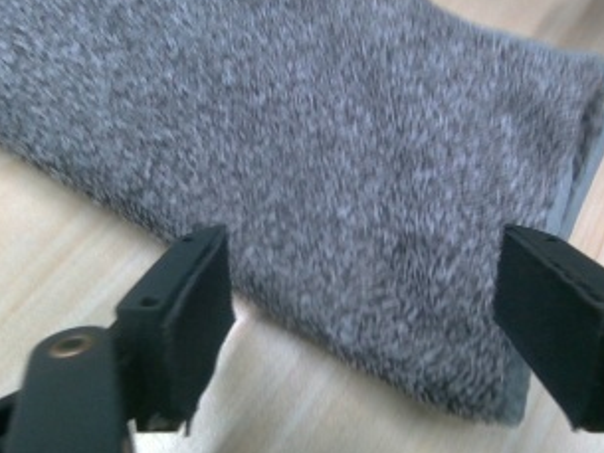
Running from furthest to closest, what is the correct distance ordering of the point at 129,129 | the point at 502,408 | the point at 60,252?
the point at 129,129, the point at 60,252, the point at 502,408

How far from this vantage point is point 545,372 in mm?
77

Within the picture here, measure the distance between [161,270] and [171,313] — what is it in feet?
0.04

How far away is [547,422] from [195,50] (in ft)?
0.58

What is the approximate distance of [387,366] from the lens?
0.12m

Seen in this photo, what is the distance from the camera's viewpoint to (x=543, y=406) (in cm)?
10.9

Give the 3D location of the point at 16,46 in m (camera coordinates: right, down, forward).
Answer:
(-0.113, -0.071, 0.174)

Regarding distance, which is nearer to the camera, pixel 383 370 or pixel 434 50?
pixel 383 370

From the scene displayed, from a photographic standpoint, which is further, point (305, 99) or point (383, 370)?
point (305, 99)

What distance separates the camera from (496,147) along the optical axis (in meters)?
0.16

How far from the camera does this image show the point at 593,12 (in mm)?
209

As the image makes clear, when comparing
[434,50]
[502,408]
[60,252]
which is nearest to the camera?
[502,408]

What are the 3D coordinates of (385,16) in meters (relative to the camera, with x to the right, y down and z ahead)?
(0.037, -0.093, 0.188)

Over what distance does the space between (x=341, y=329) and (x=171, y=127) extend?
0.09 meters

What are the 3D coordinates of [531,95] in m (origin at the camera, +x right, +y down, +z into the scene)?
(0.091, -0.052, 0.166)

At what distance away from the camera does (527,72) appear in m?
0.17

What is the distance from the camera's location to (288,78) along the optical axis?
0.17 metres

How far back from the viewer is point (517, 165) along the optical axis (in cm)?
15.3

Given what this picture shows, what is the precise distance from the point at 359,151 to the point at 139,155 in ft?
0.25

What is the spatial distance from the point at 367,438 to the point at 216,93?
5.10 inches

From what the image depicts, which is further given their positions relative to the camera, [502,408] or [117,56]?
[117,56]

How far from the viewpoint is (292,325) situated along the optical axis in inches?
5.00

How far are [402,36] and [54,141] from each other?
143mm
